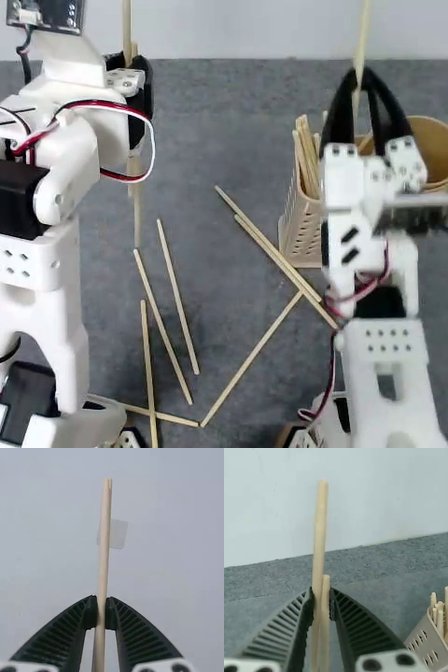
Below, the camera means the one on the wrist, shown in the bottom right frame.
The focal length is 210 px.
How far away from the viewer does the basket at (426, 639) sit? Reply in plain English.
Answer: Along the camera's viewing axis, the basket at (426, 639) is 27.6 cm out.
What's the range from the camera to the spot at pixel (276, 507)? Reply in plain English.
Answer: From the viewpoint of this photo, the spot at pixel (276, 507) is 41.1 cm away.
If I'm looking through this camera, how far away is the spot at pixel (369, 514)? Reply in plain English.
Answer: From the viewpoint of this photo, the spot at pixel (369, 514) is 48.4 cm away.
